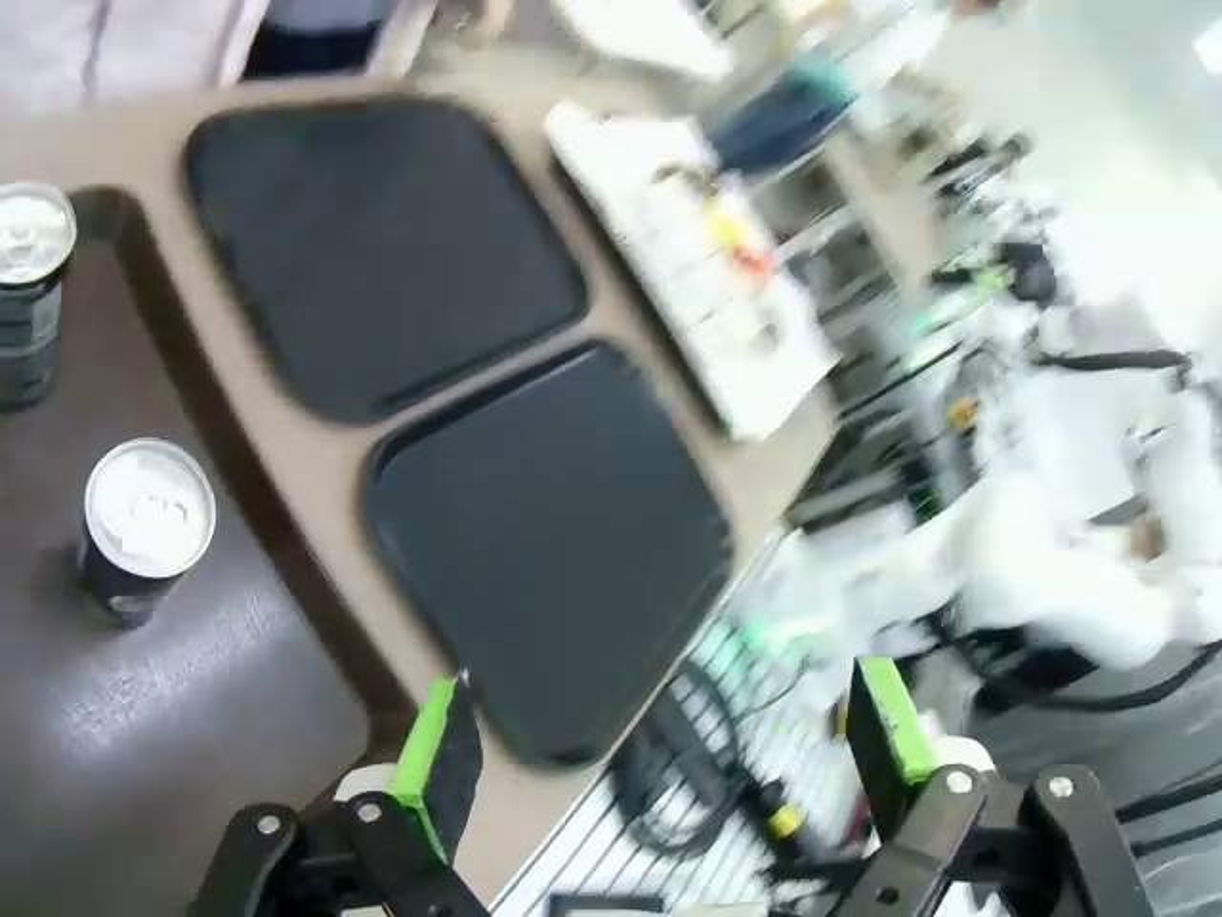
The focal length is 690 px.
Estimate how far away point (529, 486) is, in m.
0.522
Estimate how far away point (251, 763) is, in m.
0.302
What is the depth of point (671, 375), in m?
0.714
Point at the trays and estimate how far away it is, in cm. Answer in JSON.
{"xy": [545, 545], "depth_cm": 51.2}
